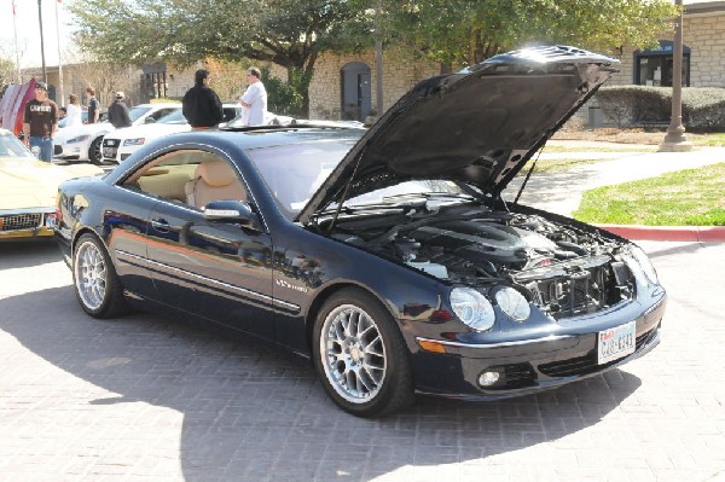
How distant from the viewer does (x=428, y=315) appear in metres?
4.39

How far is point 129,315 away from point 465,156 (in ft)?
9.59

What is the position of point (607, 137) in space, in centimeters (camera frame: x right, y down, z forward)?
(636, -270, 2327)

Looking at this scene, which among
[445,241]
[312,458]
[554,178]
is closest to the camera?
[312,458]

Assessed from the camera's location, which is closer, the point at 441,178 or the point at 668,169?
the point at 441,178

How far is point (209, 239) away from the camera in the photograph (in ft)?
18.5

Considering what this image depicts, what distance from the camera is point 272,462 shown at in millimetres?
4211

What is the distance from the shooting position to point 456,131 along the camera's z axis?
5484mm

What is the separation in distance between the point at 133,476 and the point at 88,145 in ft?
59.1

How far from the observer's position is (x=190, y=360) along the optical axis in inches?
230

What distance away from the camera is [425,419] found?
471 centimetres

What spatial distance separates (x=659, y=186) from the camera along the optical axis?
13125mm

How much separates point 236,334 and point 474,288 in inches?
70.7

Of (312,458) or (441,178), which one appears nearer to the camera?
(312,458)

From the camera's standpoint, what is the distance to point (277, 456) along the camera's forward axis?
4277 mm

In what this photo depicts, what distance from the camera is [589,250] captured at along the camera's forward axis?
518cm

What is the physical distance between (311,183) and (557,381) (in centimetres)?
199

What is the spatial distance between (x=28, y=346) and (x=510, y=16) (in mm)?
9797

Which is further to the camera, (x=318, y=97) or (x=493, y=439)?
(x=318, y=97)

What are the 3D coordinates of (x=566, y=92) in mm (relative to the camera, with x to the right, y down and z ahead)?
(1272, -929, 5590)

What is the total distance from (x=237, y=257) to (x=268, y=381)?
0.77m

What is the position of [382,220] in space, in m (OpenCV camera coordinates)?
(0.12, -0.12, 5.42)

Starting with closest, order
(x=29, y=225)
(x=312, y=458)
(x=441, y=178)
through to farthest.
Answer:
1. (x=312, y=458)
2. (x=441, y=178)
3. (x=29, y=225)
